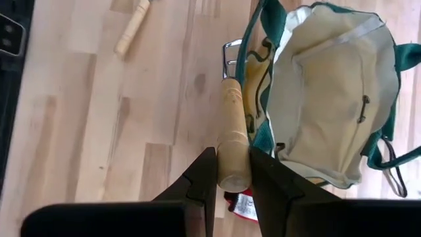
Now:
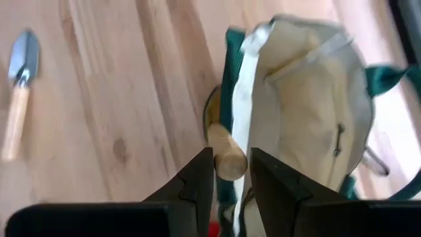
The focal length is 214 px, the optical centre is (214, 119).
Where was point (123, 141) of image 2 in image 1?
[204, 77]
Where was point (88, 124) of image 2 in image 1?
[183, 52]
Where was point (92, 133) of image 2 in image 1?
[183, 60]
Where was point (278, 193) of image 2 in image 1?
on the gripper
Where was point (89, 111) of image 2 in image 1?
[188, 42]
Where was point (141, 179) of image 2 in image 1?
[207, 113]
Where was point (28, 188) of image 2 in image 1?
[119, 83]
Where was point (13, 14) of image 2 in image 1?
out of view
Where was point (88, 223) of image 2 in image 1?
on the gripper
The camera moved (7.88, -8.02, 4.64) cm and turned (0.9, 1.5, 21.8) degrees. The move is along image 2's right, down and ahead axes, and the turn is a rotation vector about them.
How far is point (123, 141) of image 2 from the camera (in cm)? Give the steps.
Same point in image 1: (204, 77)
Lens distortion: small
Without the rotation = (204, 77) rotated by (-0.9, -1.5, -21.8) degrees = (184, 88)
Shift in x = 184 − 123 = 61 px
Pixels from centre = 184 − 214 = -30 px
Depth = (focal length × move right − pixels from centre × move ahead) ÷ shift = (214 × 7.88 − (-30) × 4.64) ÷ 61 = (1686.32 − (-139.2)) ÷ 61 = 1825.52 ÷ 61 = 29.9 cm
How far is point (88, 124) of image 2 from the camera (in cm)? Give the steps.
Same point in image 1: (183, 52)
Lens distortion: small
Without the rotation = (183, 52) rotated by (-0.9, -1.5, -21.8) degrees = (155, 73)
Shift in x = 155 − 88 = 67 px
Pixels from centre = 155 − 214 = -59 px
Depth = (focal length × move right − pixels from centre × move ahead) ÷ shift = (214 × 7.88 − (-59) × 4.64) ÷ 67 = (1686.32 − (-273.76)) ÷ 67 = 1960.08 ÷ 67 = 29.3 cm
